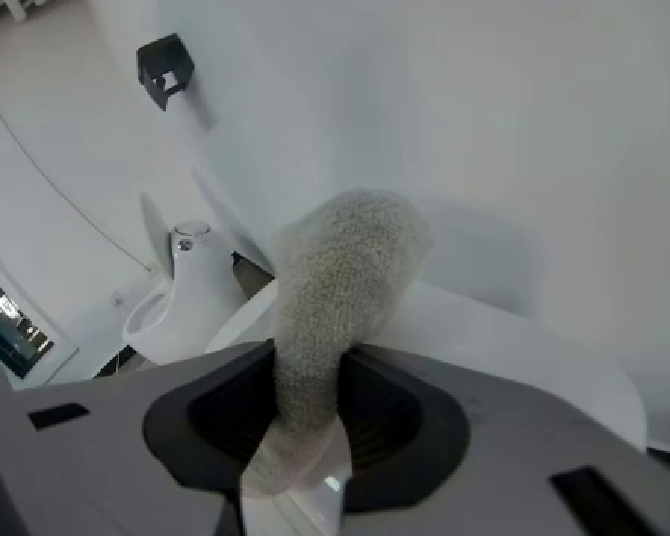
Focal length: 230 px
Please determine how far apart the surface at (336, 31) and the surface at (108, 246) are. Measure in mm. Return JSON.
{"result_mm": 1943}

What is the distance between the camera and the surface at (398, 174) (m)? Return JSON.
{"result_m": 0.327}

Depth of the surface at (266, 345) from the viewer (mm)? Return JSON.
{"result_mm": 102}

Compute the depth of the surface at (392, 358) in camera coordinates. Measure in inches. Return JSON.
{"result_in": 3.7}

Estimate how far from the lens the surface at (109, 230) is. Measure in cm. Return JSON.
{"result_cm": 117.0}

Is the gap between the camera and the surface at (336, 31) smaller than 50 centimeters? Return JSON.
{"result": true}

